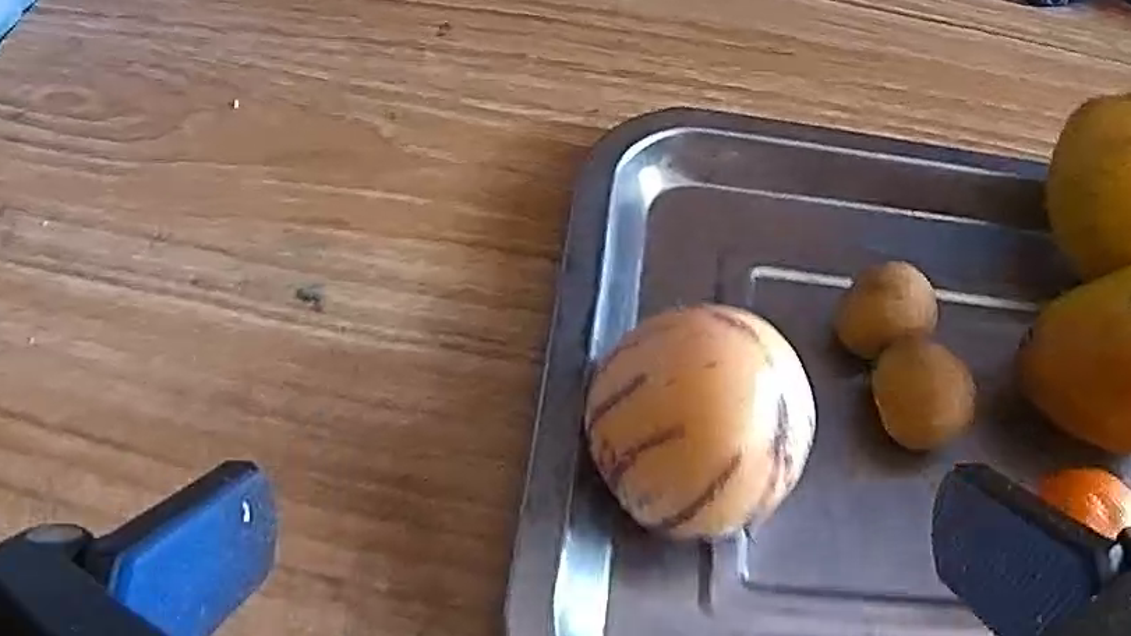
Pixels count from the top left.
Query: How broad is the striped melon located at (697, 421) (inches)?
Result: 2.0 in
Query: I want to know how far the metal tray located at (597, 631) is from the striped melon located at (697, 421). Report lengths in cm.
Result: 5.7 cm
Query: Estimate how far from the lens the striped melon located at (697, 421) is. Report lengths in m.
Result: 0.213 m
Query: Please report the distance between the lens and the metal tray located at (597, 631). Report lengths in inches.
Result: 8.8 in
